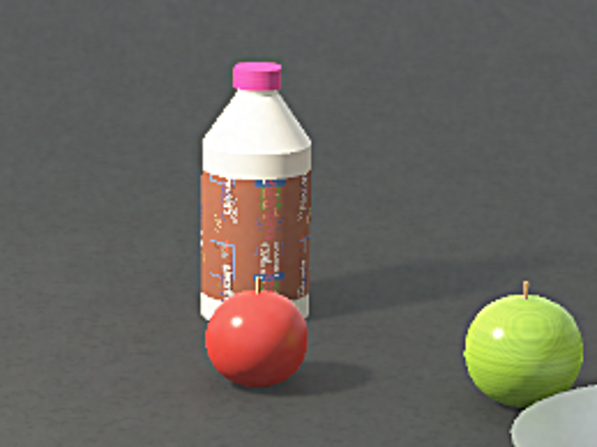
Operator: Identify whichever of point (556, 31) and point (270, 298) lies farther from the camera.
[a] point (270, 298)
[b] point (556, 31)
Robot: b
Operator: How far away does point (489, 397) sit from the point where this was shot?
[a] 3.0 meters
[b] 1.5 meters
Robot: b
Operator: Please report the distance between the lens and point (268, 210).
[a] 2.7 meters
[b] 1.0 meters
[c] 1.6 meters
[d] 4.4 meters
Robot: c
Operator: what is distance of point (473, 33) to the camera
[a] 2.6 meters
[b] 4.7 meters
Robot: a
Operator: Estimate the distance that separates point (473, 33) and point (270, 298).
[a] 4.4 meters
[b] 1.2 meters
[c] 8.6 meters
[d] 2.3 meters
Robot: b
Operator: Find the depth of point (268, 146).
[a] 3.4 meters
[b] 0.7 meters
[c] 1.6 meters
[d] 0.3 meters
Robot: c
